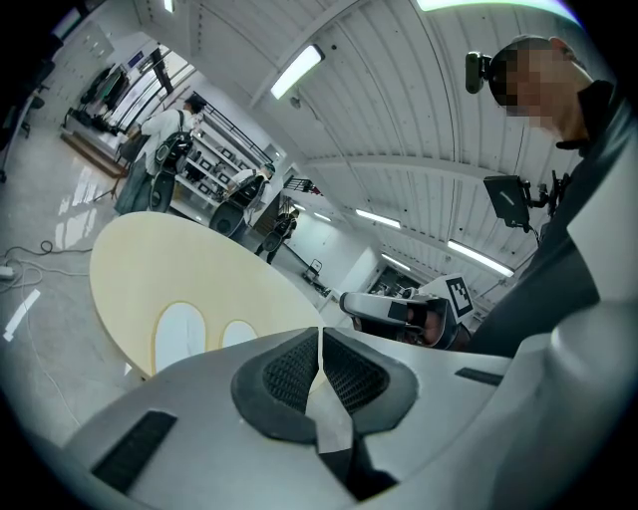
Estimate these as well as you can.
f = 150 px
Locate a white ribbed ceiling and estimate the distance from the camera (feet).
Answer:
(x=399, y=189), 8.8 ft
